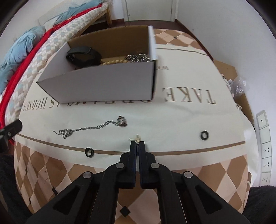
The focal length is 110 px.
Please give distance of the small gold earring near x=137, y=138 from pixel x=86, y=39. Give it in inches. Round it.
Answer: 8 in.
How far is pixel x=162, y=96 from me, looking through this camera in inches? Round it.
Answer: 6 in.
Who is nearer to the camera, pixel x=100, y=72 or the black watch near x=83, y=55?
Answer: Pixel x=100, y=72.
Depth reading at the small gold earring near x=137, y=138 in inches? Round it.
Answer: 5 in.
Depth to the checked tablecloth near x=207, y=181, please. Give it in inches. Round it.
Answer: 4 in.
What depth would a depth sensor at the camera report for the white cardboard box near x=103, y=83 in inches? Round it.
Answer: 5 in.
